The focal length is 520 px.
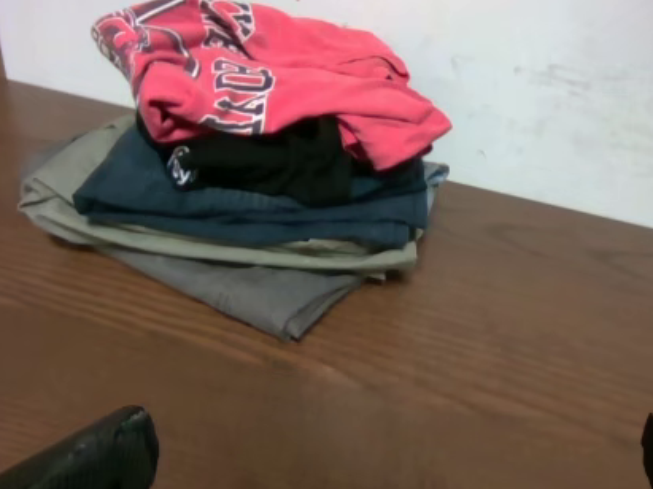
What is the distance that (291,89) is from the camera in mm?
371

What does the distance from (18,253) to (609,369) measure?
0.43m

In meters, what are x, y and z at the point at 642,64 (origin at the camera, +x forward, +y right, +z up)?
(0.477, 0.317, 0.182)

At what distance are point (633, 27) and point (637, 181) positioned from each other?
0.17 meters

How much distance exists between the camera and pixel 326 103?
14.35 inches

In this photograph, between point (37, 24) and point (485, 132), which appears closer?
point (485, 132)

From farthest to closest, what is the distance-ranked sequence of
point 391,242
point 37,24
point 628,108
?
point 37,24 → point 628,108 → point 391,242

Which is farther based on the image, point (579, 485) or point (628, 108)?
point (628, 108)

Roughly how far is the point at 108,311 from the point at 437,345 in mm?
217

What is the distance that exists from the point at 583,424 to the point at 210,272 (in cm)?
26.5

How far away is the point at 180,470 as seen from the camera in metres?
0.26

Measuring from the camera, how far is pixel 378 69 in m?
0.41

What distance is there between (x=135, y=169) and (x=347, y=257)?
0.15 m

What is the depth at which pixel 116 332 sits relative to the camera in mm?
338

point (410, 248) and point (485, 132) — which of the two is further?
point (485, 132)

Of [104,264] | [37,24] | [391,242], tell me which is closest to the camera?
[391,242]

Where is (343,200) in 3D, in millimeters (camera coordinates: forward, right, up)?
(373, 14, 31)

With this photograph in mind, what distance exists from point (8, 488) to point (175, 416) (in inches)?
9.10

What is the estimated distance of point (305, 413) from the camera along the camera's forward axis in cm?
29.7

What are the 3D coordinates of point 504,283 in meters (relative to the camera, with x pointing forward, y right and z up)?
(0.430, 0.154, -0.034)

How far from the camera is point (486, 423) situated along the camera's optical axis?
30.1 cm

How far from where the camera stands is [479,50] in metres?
0.52

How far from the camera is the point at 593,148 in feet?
1.74
